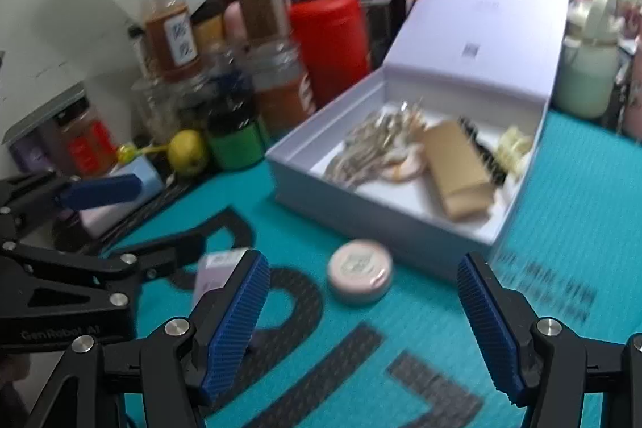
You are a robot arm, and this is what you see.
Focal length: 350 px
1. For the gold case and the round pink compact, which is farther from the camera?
The gold case
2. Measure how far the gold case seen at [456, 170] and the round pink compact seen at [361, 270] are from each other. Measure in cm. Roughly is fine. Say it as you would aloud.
Twelve centimetres
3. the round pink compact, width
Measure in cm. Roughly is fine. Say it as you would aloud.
Five centimetres
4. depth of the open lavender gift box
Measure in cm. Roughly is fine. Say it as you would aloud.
Twenty-seven centimetres
